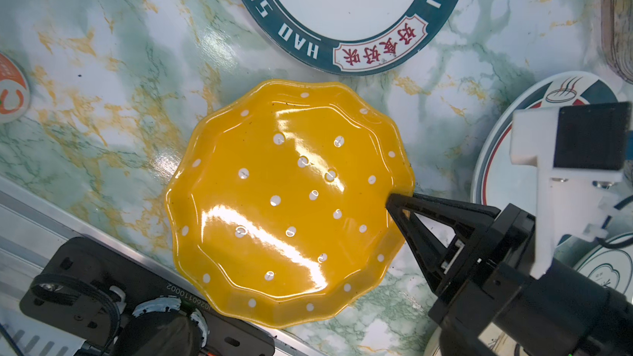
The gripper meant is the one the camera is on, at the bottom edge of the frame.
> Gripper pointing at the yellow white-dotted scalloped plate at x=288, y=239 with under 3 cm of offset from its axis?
No.
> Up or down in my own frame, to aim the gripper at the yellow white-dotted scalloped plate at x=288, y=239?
Down.
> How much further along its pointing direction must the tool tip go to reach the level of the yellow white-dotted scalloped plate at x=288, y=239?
4.8 in.
